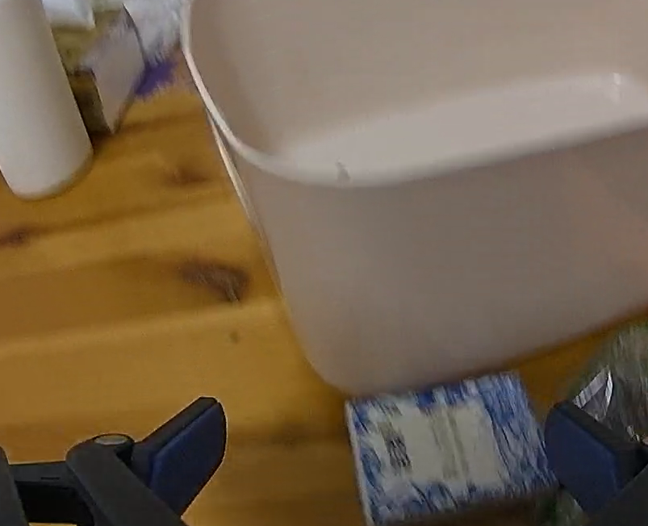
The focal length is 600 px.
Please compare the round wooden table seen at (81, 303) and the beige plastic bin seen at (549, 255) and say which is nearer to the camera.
beige plastic bin
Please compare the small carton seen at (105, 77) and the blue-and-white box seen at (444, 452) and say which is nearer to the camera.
blue-and-white box
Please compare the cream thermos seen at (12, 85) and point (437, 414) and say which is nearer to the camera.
point (437, 414)
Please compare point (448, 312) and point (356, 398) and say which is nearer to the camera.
point (448, 312)
